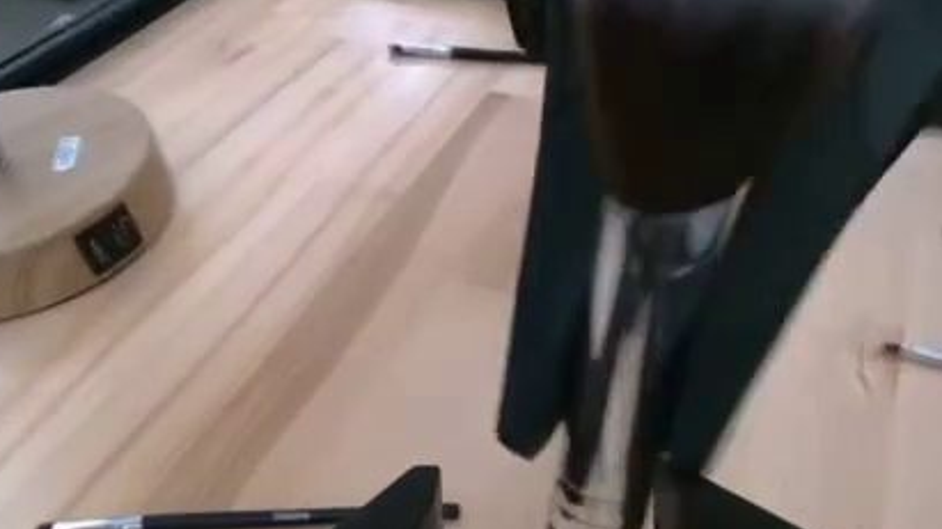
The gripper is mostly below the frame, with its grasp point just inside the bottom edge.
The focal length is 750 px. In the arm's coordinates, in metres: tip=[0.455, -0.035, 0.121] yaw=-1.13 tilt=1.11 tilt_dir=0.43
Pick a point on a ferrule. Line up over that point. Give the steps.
Ferrule: at (629, 335)
Spot straight below the gripper: (553, 504)
Gap right in the image ≈ 0.005 m
Gap up in the image ≈ -0.006 m (measured in the arm's xy plane; from this camera angle, the point appears above the landing spot)
Image right, in the arm's axes = (cos(yaw), sin(yaw)) = (cos(-1.13), sin(-1.13)) = (0.427, -0.904)
Image up, in the arm's axes = (-sin(yaw), cos(yaw)) = (0.904, 0.427)
Move = gap right × image right + gap up × image up = 0.005 × (0.427, -0.904) + (-0.006) × (0.904, 0.427) = (-0.003, -0.007) m
Goal = tip + move = (0.455, -0.035) + (-0.003, -0.007) = (0.452, -0.042) m
Distance to move = √((-0.003)² + (-0.007)²) = 0.008 m
Lined up to begin with (within 0.02 m)? 0.008 < 0.02, so yes
